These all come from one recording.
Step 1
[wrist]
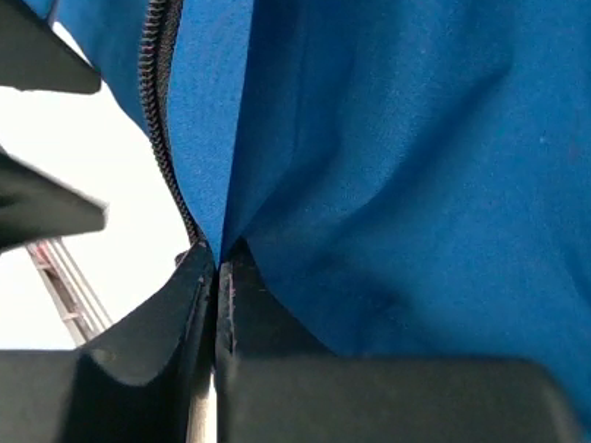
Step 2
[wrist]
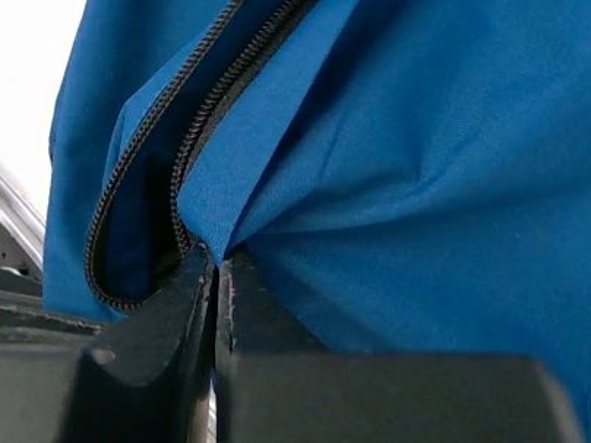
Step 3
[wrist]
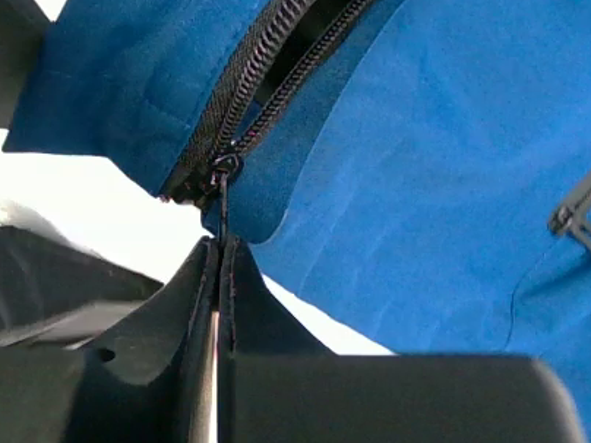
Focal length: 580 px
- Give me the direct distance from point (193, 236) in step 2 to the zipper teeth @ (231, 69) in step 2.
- ~1.8 in
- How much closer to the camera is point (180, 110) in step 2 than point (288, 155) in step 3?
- 1.5 in
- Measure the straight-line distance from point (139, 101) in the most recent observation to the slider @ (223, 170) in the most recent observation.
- ~1.1 in
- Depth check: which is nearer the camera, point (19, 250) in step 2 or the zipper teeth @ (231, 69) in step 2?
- The zipper teeth @ (231, 69) in step 2
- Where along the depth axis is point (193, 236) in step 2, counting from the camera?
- ~5.6 in
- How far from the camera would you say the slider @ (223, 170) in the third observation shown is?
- ~5.6 in
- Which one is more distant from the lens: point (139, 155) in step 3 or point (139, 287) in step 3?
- Point (139, 155) in step 3
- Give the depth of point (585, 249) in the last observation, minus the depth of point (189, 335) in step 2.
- 7.7 in
